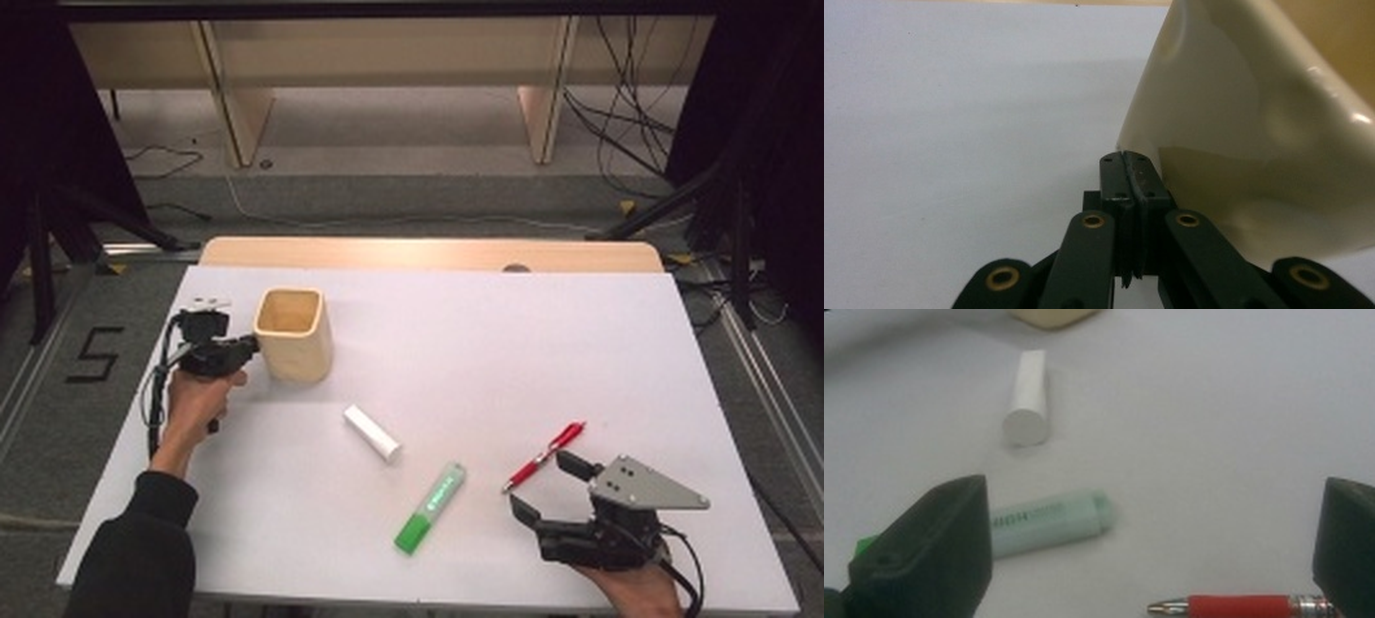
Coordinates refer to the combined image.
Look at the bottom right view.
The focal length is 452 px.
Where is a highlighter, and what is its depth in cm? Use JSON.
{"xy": [1046, 521], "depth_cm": 21.0}
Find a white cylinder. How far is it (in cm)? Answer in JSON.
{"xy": [1025, 398], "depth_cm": 27.4}
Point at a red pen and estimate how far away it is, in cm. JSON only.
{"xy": [1252, 613], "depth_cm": 17.4}
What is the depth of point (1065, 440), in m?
0.28
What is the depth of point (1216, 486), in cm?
24.0
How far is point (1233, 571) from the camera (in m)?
0.20
